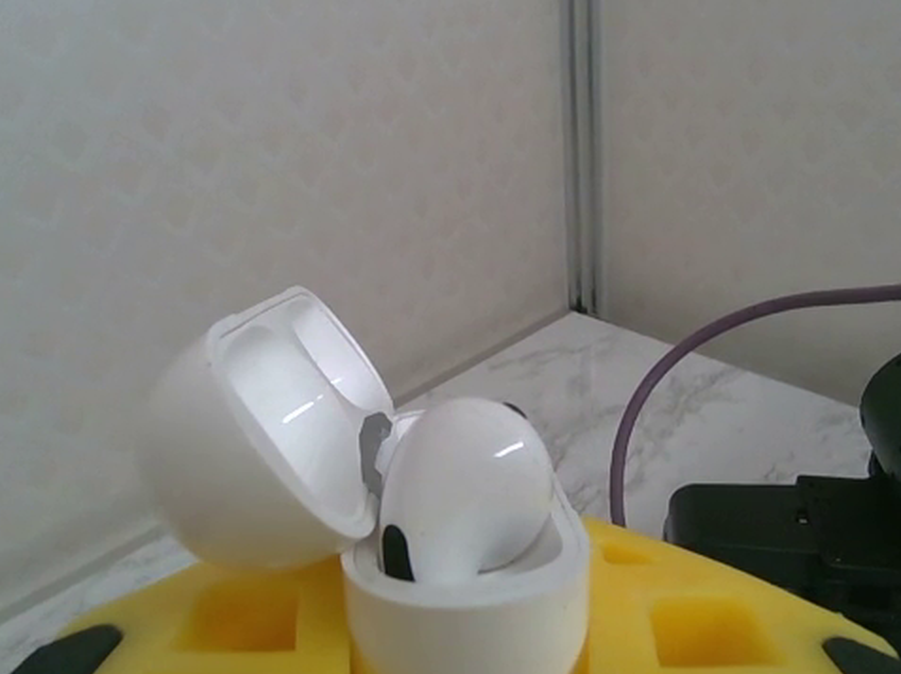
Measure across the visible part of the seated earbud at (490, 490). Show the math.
Actual size ≈ 1.5 cm
Opposite edges: (384, 490), (552, 490)
Size in the image = 552 − 384 = 168 px
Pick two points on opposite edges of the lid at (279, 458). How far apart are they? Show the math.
Actual size ≈ 2.0 cm
Opposite edges: (208, 332), (333, 552)
Size in the image = √((333 − 208)² + (552 − 332)²) = 253 px
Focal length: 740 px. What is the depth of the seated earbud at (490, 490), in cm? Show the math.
Depth = focal length × actual size ÷ size in the image = 740 × 1.5 ÷ 168 = 6.6 cm
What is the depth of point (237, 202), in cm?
63.2
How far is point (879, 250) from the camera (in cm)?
71.6
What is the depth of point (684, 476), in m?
0.646
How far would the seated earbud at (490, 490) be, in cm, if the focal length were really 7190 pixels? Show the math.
Depth = focal length × actual size ÷ size in the image = 7190 × 1.5 ÷ 168 = 64.2 cm
